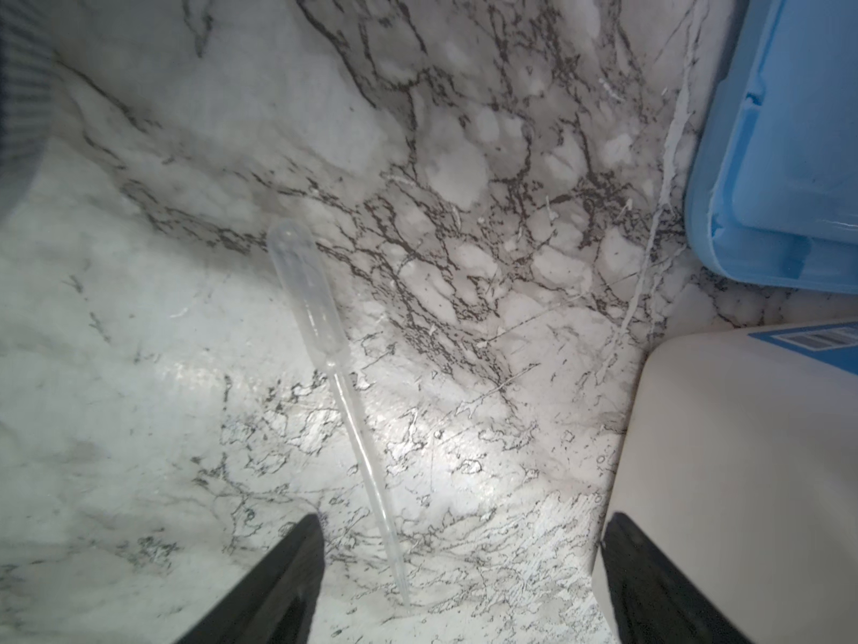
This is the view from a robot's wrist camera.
Input: Determine the axial distance between the fingertips and the blue lid. A rough figure will do.
Output: 13 cm.
Input: You're looking through the wrist camera. How would you move to aim straight at the blue lid? A rough figure will do.
Output: Right: 19 cm; up: 6 cm.
